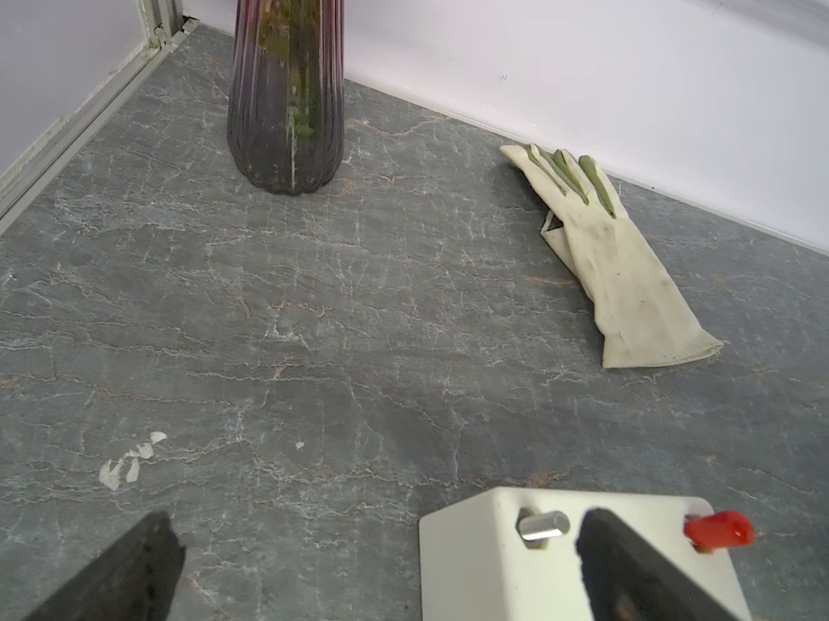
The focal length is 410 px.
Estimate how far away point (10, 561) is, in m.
0.212
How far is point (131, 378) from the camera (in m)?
0.268
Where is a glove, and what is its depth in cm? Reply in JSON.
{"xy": [644, 319], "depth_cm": 38.3}
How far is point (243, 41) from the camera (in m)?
0.291
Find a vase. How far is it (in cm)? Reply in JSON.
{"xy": [285, 125], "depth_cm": 33.1}
